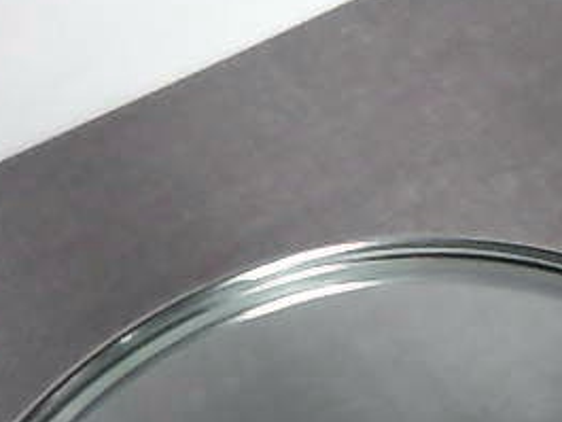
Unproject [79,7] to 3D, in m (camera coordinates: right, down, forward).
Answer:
(-0.112, -0.115, 0.583)

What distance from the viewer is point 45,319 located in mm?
544

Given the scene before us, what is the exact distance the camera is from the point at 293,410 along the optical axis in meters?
0.461

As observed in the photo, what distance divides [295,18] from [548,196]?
8.85 inches

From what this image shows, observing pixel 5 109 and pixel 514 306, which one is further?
pixel 5 109

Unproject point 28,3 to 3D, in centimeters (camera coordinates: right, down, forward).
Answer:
(-13.5, -11.3, 56.5)

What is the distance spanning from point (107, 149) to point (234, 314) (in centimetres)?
46.6

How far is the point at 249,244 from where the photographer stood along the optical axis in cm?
55.9

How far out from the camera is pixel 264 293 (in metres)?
0.170

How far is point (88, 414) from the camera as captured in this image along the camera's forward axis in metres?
0.159

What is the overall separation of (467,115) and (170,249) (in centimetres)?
20.0

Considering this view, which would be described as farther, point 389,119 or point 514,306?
point 389,119

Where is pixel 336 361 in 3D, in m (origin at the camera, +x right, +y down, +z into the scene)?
(0.026, 0.074, 0.470)

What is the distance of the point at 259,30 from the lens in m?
0.663

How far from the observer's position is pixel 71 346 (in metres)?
0.531

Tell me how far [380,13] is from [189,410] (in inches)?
12.84

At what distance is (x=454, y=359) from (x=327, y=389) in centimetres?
6.3

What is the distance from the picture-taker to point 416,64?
63.7 centimetres

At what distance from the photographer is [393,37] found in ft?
2.153

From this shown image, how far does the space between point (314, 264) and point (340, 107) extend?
0.454 meters
